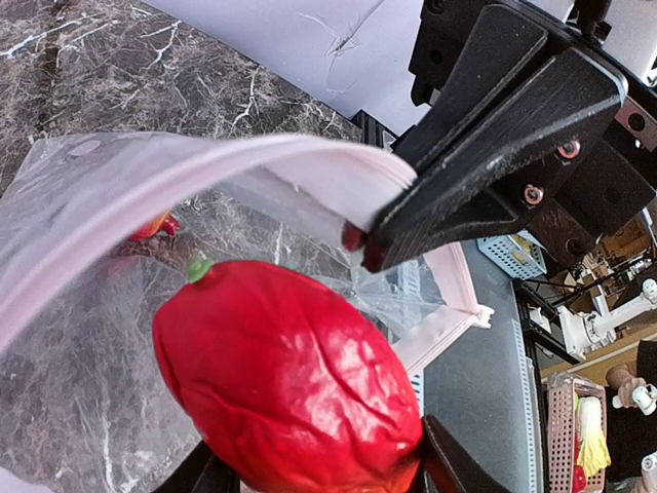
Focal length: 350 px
Check: the pale pinkish zipper at pixel (258,154) nearer than 2.2 cm to camera? Not visible? Then just say "NOT_FOUND".
=> no
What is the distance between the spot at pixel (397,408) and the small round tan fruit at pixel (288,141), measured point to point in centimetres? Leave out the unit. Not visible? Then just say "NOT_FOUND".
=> NOT_FOUND
Could you check if the red-orange toy fruit at pixel (292,394) is closer to the camera than 3 cm? Not visible? Then just say "NOT_FOUND".
=> no
How far do you reckon the spot at pixel (400,175) is from the spot at pixel (395,465) in centimetres? Leave out the unit.
=> 6.4
